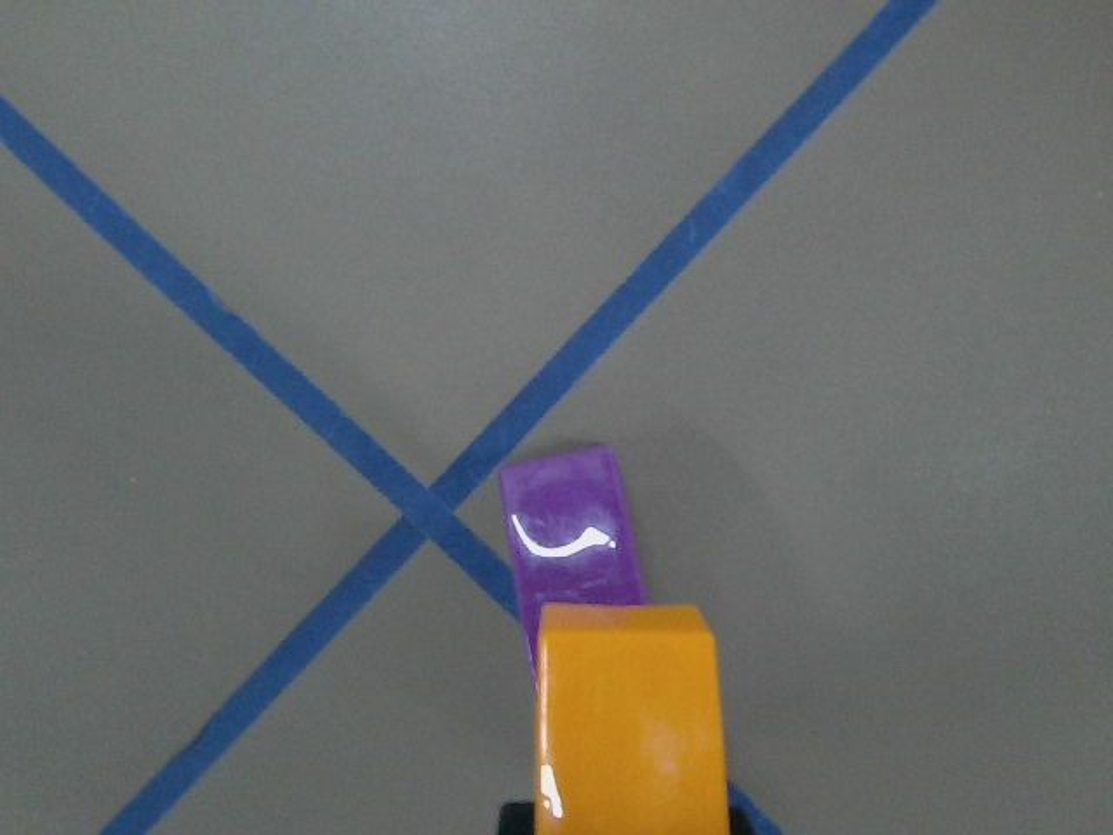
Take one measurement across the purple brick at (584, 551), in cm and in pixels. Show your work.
Actual span: about 3.1 cm
Edge pixels: (511, 567), (634, 541)
Apparent span = sqrt((634 - 511)^2 + (567 - 541)^2) = 126 px
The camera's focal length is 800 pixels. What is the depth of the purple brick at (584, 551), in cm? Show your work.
Depth = focal length * actual span / apparent span = 800 * 3.1 / 126 = 19.7 cm
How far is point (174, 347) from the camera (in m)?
0.229
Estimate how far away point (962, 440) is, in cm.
22.3
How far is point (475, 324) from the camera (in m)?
0.227
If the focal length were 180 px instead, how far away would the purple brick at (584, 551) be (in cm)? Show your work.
Depth = focal length * actual span / apparent span = 180 * 3.1 / 126 = 4.4 cm
